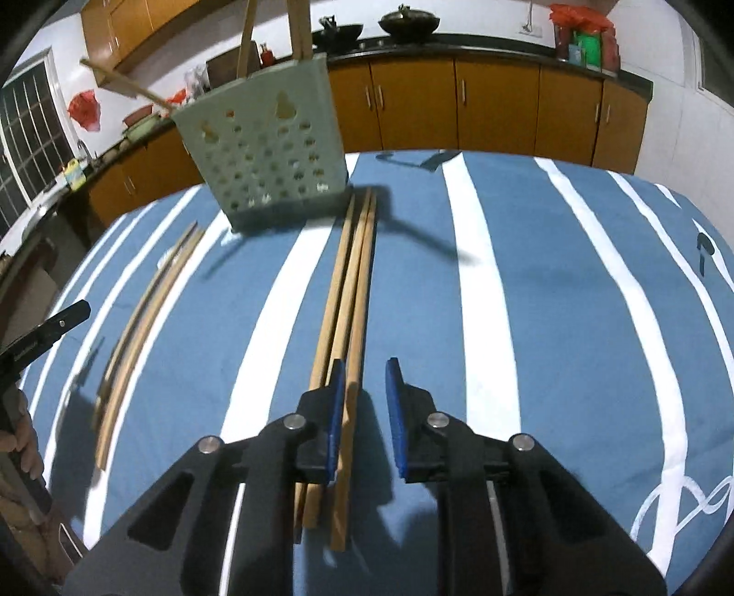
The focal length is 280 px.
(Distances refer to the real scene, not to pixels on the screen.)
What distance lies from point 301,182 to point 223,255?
0.335 ft

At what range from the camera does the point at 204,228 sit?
29.0cm

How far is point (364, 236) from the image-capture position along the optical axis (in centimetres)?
21.6

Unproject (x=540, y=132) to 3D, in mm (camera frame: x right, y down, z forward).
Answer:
(885, -839, 1033)

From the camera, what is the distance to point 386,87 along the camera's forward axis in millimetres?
1029

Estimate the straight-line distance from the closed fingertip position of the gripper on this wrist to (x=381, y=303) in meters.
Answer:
0.061

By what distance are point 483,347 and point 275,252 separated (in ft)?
0.591

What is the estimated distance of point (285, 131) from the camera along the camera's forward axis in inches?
7.32

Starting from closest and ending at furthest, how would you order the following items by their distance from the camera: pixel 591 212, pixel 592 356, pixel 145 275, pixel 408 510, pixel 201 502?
pixel 201 502
pixel 408 510
pixel 592 356
pixel 591 212
pixel 145 275

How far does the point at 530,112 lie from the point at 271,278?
145.6 centimetres

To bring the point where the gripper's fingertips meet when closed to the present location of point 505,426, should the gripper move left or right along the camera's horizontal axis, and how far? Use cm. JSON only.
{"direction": "right", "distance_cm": 6.8}

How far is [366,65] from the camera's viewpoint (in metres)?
0.945

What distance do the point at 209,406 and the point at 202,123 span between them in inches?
8.46

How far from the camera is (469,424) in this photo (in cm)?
12.1

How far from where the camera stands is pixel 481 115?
1.057 metres

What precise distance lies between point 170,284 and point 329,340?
190mm

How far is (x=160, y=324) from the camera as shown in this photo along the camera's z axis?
0.659ft

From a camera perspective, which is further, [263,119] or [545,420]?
[263,119]

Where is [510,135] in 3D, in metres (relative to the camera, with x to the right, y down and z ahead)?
(0.724, -0.814, 1.098)

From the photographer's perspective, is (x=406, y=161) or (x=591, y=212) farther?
(x=406, y=161)

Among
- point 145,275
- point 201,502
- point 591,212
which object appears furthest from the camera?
point 145,275

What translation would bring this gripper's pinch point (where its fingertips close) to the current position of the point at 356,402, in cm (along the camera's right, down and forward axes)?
(-0.6, 1.7, 0.9)

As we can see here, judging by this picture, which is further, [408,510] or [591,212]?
[591,212]

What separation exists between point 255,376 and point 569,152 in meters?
1.683

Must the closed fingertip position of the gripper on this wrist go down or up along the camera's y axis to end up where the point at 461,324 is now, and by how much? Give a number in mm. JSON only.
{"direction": "up", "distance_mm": 22}

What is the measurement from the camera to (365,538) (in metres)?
0.093

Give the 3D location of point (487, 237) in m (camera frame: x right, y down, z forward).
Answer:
(0.097, -0.048, 0.205)
